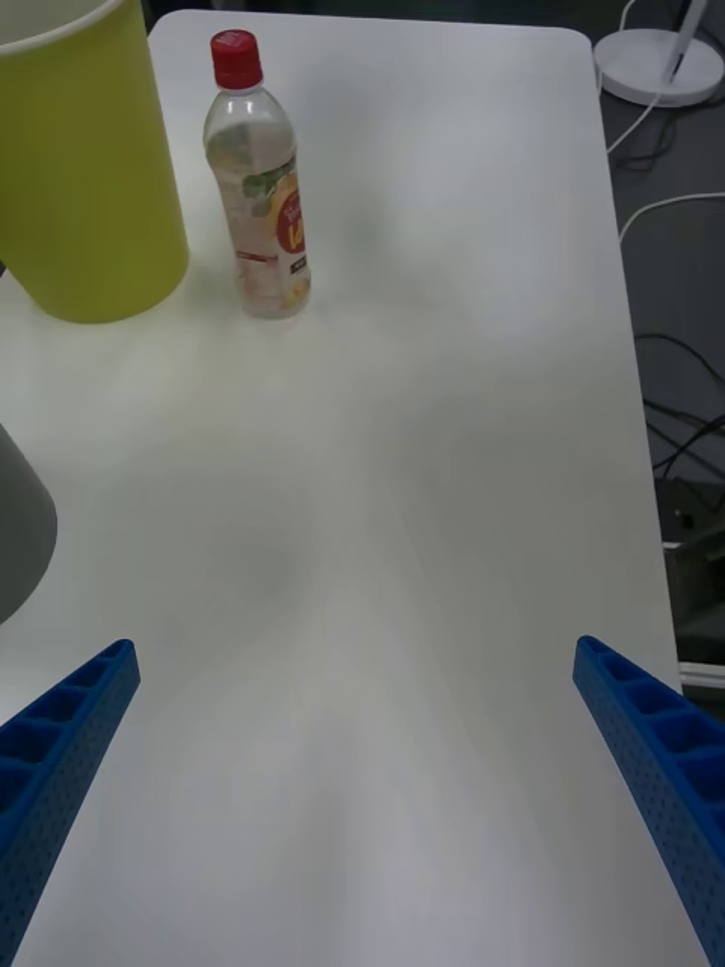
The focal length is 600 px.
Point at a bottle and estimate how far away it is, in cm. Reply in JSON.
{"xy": [263, 197], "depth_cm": 43.3}
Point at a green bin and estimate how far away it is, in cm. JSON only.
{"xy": [82, 168], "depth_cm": 41.6}
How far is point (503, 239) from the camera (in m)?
0.580
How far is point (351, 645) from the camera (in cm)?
39.0
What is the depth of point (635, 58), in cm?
216.0
